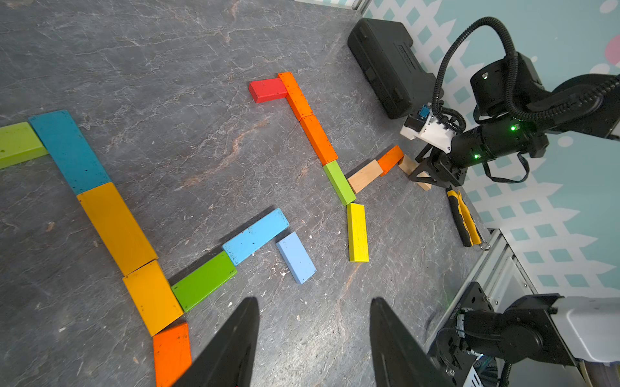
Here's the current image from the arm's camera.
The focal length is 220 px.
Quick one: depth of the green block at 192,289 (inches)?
9.0 inches from the camera.
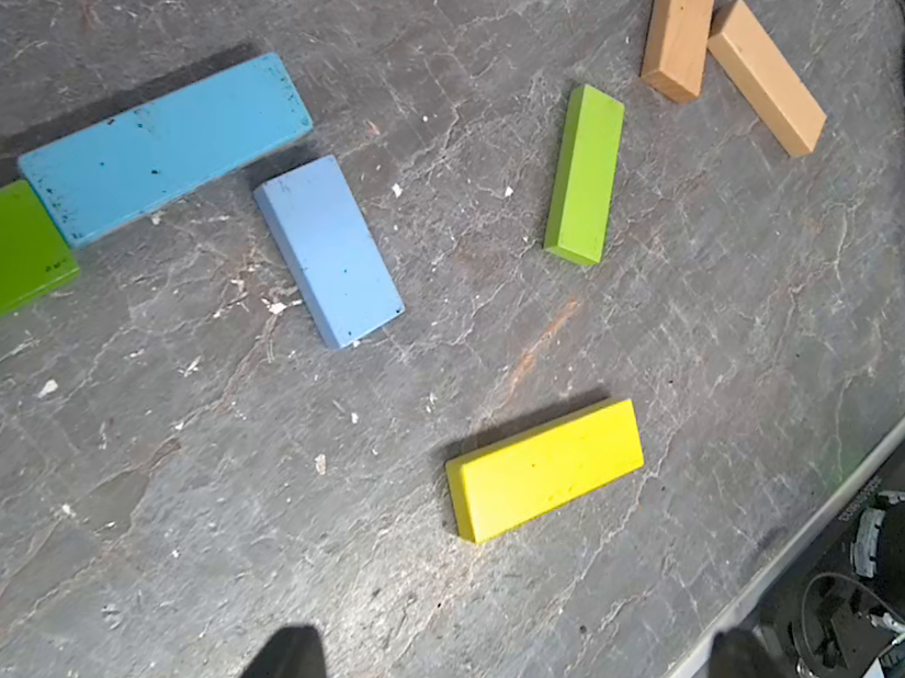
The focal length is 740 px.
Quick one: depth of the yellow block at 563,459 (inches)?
11.8 inches from the camera.
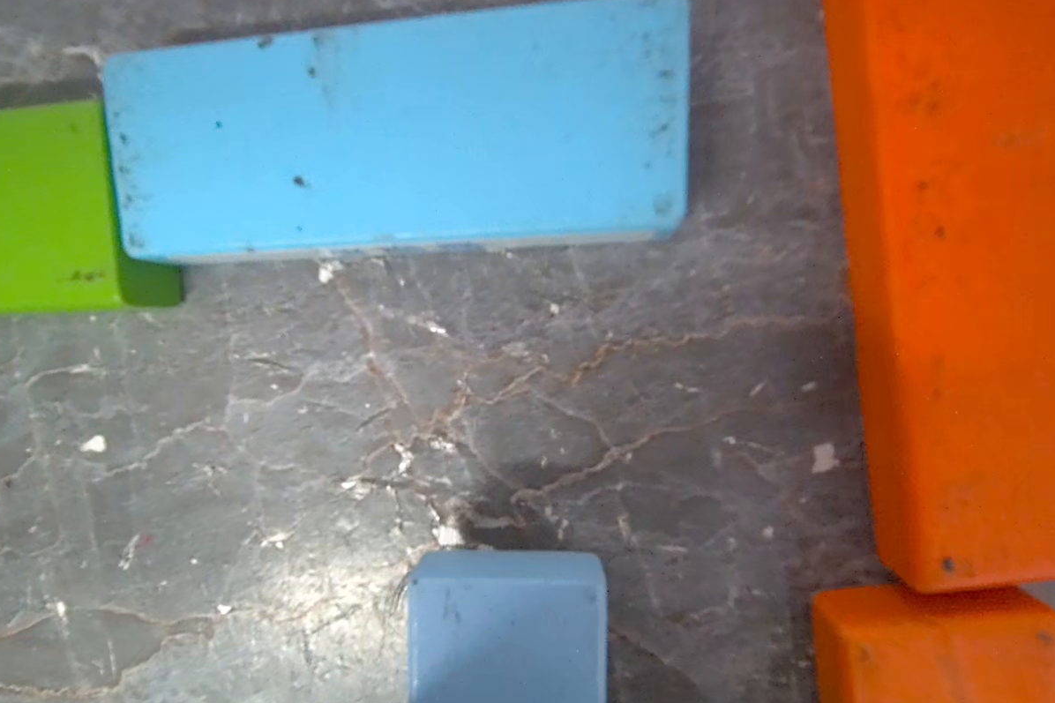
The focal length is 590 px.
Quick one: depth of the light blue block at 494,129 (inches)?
3.3 inches from the camera.
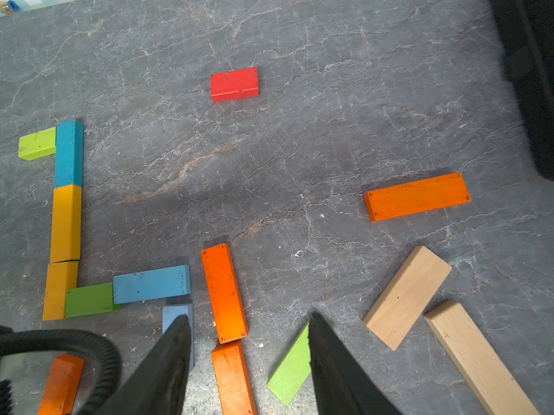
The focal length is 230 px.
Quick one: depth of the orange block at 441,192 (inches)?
9.0 inches from the camera.
